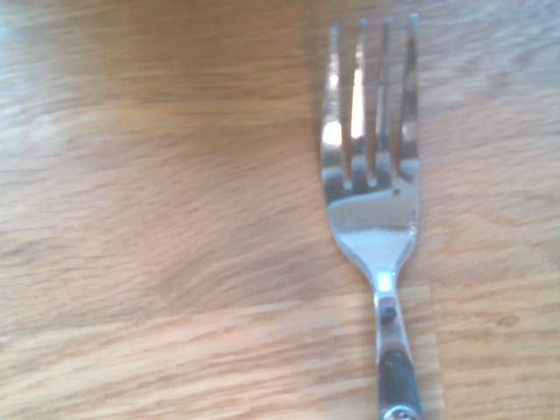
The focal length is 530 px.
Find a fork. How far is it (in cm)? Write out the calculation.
Position in the image: (372, 207)
Edge pixels: (328, 218), (418, 217)
Size in the image = √((418 − 328)² + (218 − 217)²) = 90 px
Real size ≈ 2.3 cm
Depth = focal length × real size / size in the image = 530 × 2.3 / 90 = 13.5 cm
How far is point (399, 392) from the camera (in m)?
0.128
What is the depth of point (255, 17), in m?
0.143
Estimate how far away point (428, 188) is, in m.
0.141
